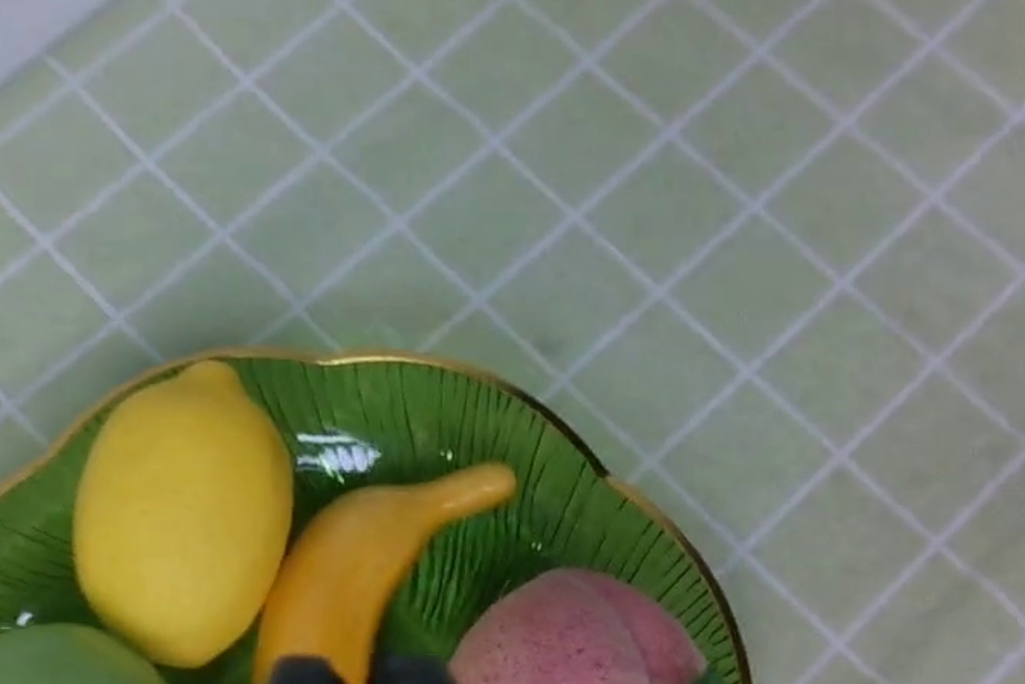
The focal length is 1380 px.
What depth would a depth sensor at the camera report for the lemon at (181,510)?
36.8 centimeters

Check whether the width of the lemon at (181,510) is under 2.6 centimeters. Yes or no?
No

